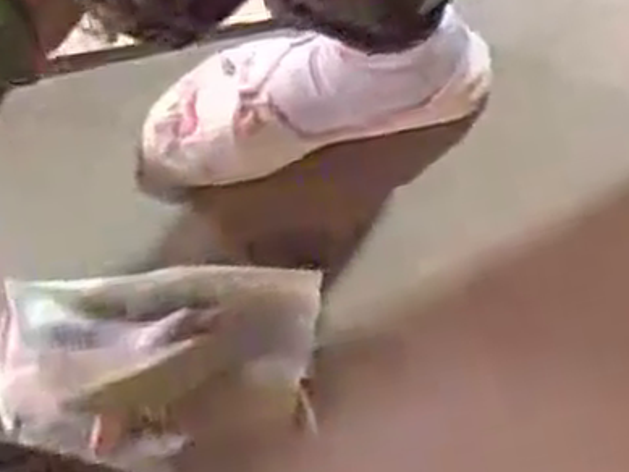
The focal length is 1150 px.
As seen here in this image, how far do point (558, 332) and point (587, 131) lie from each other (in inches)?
5.71

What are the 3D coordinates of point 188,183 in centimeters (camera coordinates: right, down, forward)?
(-8.9, -3.8, 83.6)

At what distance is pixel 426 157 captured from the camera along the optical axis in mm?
840

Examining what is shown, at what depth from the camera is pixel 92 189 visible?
3.467 ft

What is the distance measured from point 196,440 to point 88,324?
0.367 ft

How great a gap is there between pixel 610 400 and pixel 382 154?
0.237m

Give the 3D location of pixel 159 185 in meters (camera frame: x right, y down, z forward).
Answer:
(-0.111, -0.037, 0.849)

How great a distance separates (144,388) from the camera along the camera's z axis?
0.797 m

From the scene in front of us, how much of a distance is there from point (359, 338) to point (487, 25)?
0.811 ft

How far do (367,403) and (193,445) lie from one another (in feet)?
0.392

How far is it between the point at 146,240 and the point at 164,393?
0.292 meters

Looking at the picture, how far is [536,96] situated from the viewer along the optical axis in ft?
2.701

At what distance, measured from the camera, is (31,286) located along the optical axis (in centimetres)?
83.8

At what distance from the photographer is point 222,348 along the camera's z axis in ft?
2.652

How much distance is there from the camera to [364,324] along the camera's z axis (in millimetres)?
820

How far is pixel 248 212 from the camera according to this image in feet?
2.747

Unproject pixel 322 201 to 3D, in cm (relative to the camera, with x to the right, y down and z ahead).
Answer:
(0.6, -2.5, 84.3)

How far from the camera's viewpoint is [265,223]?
0.842 meters
